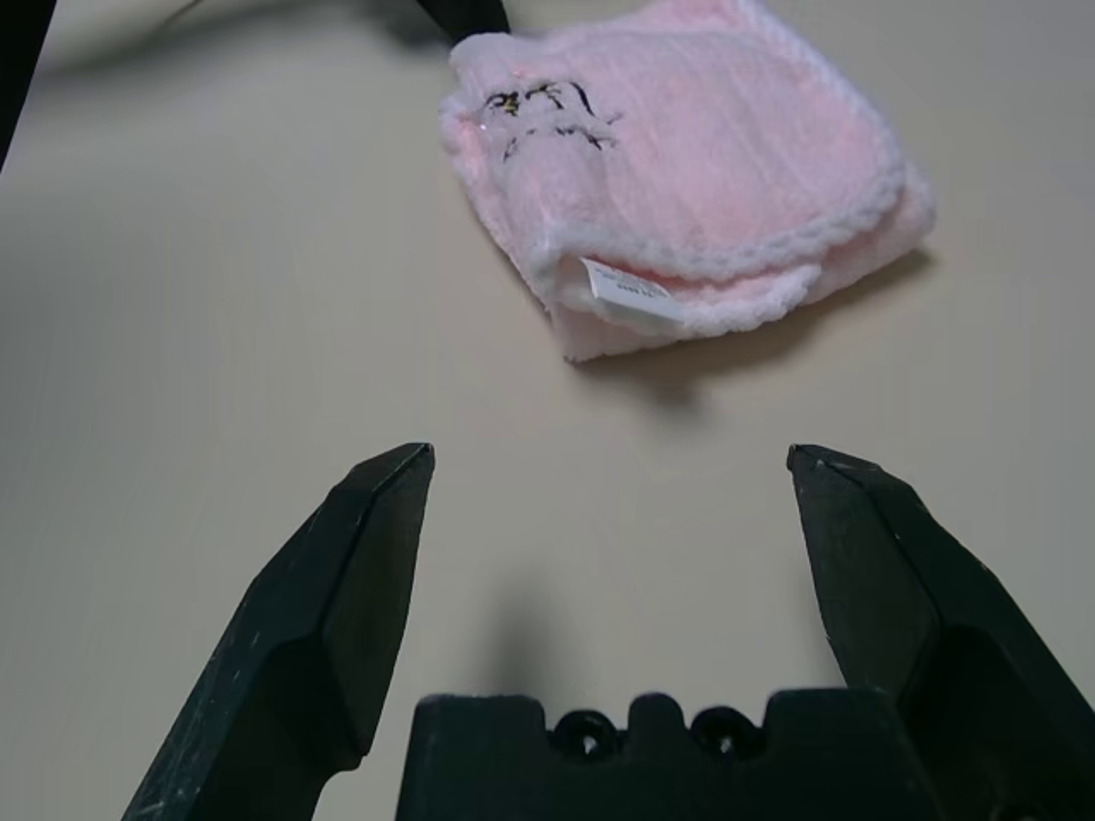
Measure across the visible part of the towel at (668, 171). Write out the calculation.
Actual size ≈ 13.7 cm
Edges: (474, 209), (890, 129)
Size in pixels = √((890 - 474)² + (209 - 129)²) = 424 px
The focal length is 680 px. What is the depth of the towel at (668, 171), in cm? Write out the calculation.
Depth = focal length × actual size / size in pixels = 680 × 13.7 / 424 = 22.0 cm
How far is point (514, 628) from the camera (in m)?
0.152
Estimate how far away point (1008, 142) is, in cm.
26.1
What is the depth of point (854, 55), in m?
0.308
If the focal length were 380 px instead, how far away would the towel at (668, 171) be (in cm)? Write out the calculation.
Depth = focal length × actual size / size in pixels = 380 × 13.7 / 424 = 12.3 cm
